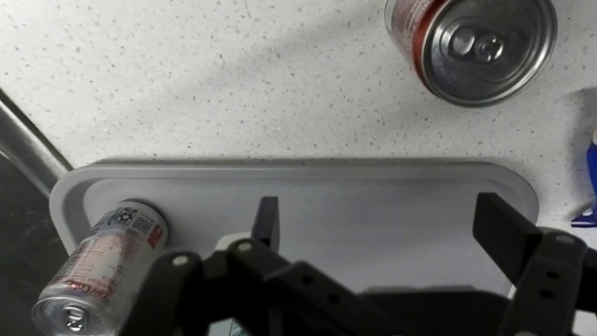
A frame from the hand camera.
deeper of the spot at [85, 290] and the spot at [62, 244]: the spot at [62, 244]
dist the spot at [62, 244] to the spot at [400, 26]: 22.6 inches
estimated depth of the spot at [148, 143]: 12.0 inches
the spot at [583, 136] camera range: 11.0 inches
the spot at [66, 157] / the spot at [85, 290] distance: 5.1 inches
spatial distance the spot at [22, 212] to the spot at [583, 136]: 26.1 inches
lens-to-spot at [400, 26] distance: 7.5 inches
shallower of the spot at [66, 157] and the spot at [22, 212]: the spot at [66, 157]
